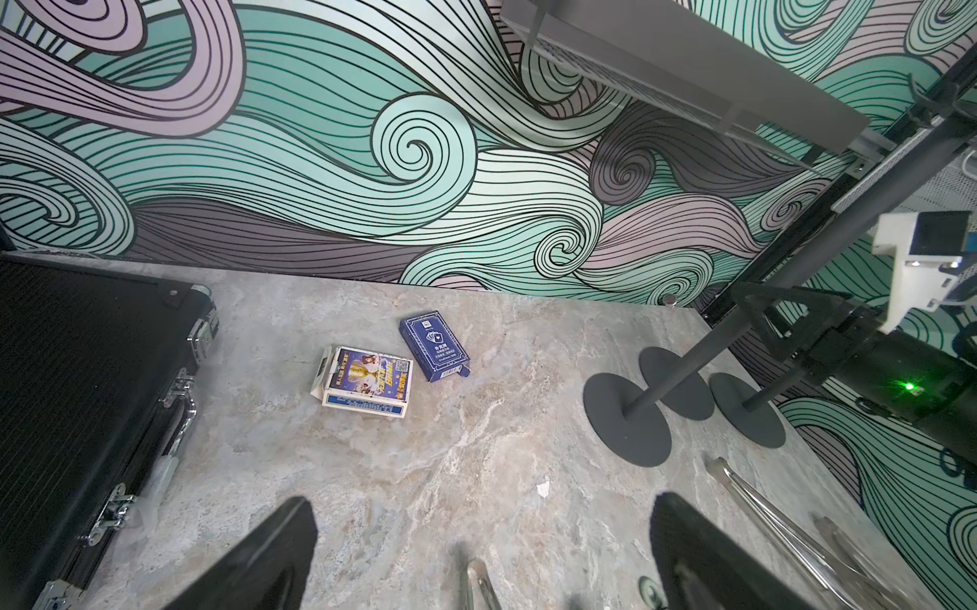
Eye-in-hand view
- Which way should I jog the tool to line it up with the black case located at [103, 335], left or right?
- Left.
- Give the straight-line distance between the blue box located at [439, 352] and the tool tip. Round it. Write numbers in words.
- Thirty-six centimetres.
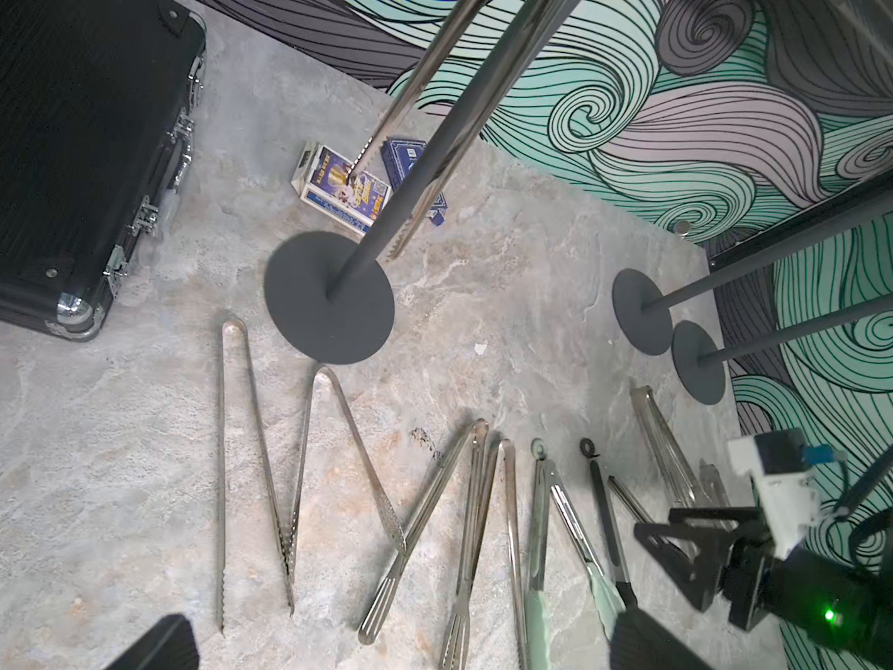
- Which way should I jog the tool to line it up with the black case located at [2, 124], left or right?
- Left.
